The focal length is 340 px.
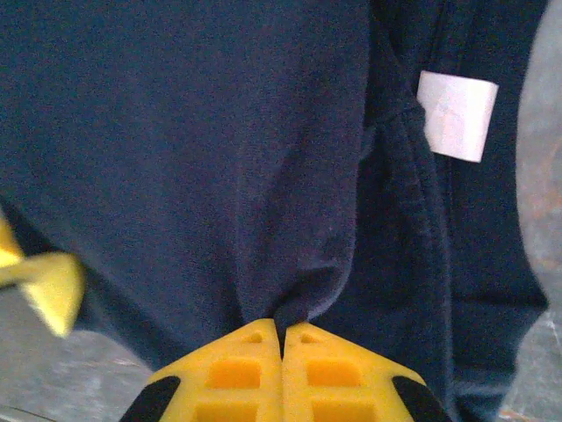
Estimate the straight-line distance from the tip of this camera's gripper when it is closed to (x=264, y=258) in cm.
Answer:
2.6

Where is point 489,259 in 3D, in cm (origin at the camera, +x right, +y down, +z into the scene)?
(7.3, 1.8, 12.2)

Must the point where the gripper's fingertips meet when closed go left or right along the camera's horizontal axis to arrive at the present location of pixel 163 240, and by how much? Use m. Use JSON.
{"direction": "left", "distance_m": 0.059}

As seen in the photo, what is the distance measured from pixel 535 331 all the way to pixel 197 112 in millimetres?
155

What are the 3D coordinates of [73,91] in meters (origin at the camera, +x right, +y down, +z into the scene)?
(-0.103, -0.057, 0.166)

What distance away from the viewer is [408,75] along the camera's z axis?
11.6 cm

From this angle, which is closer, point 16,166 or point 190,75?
point 190,75

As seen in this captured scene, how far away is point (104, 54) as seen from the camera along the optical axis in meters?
0.153

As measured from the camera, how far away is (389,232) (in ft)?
0.425

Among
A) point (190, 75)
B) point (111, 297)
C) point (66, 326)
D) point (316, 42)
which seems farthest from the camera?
point (111, 297)

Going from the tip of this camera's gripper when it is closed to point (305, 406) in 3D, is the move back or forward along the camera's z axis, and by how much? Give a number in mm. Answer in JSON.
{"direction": "back", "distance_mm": 38}

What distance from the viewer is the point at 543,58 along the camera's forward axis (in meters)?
0.107

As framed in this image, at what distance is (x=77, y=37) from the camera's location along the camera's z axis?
6.10 inches

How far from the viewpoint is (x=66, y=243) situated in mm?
191

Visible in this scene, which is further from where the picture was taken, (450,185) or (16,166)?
(16,166)

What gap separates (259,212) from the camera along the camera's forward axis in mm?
113

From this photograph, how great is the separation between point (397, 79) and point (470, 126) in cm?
2.9

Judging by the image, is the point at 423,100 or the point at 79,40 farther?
the point at 79,40

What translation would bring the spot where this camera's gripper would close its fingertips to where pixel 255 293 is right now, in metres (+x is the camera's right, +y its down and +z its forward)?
(-0.009, -0.009, 0.014)

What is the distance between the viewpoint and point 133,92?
15.3 cm

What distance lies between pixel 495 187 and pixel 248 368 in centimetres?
10.2

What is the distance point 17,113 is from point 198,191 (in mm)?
116

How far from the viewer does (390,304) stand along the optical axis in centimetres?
13.2

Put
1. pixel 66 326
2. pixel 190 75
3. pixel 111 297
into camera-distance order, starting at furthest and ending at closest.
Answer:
1. pixel 111 297
2. pixel 66 326
3. pixel 190 75

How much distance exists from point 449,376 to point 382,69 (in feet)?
0.357

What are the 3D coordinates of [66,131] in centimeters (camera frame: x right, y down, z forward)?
(-11.2, -3.9, 17.4)

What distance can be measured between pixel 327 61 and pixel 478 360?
0.391ft
